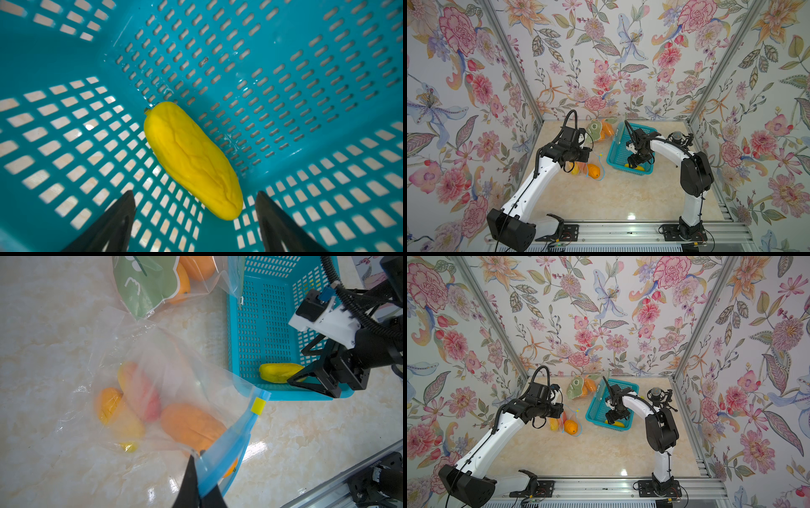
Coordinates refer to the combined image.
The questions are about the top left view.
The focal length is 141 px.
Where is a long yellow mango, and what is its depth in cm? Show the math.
Position in the image: (191, 161)
Edges: (174, 179), (214, 142)
Span in pixels = √((214 − 174)² + (179 − 142)²) = 54 px
Real span ≈ 4.2 cm
Distance from the camera = focal length × real span / span in pixels = 141 × 4.2 / 54 = 11.0 cm
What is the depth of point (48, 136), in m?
0.089
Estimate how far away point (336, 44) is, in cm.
10.7
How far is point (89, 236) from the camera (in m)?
0.061
